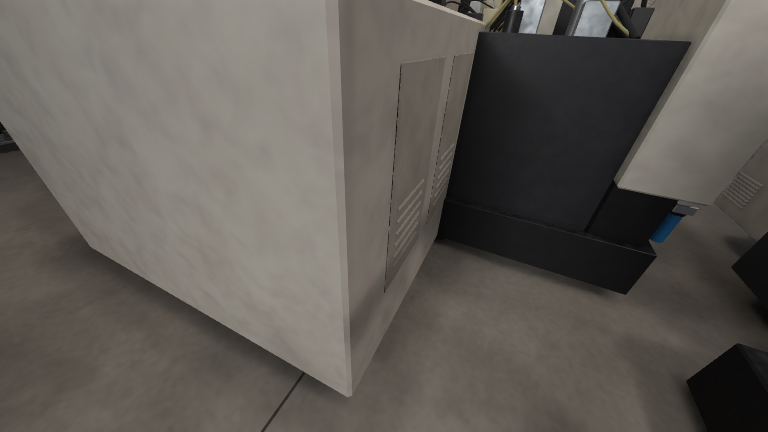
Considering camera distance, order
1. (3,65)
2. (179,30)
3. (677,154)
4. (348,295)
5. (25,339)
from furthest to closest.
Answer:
(25,339) > (677,154) > (3,65) > (348,295) > (179,30)

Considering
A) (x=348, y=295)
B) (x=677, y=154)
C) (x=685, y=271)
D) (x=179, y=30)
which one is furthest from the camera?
(x=685, y=271)

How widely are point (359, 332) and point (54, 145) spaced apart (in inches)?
64.96

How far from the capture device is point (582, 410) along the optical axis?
1311 millimetres

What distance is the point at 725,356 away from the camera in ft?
4.143

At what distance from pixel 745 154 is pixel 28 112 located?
3203 millimetres

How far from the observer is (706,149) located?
126.3 centimetres

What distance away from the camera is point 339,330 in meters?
0.943

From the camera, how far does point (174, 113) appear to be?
75.1 centimetres

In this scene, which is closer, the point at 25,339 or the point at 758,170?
the point at 25,339

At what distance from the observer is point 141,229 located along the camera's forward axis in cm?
130.5

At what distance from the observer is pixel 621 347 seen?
1.597m

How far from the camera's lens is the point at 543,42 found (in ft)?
4.606

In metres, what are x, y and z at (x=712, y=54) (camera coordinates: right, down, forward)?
(1.354, -0.666, 1.119)

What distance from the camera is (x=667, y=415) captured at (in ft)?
4.301

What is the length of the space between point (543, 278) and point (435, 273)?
2.665 ft

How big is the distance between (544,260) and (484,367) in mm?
911

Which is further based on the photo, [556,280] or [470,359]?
[556,280]

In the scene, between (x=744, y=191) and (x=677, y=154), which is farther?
(x=744, y=191)

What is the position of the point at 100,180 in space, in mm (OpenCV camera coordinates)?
(-1281, -160, 1228)

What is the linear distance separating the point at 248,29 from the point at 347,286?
2.165ft

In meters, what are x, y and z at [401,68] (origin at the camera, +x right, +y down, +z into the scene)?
(0.047, -0.392, 0.722)

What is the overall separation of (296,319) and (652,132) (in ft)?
6.053
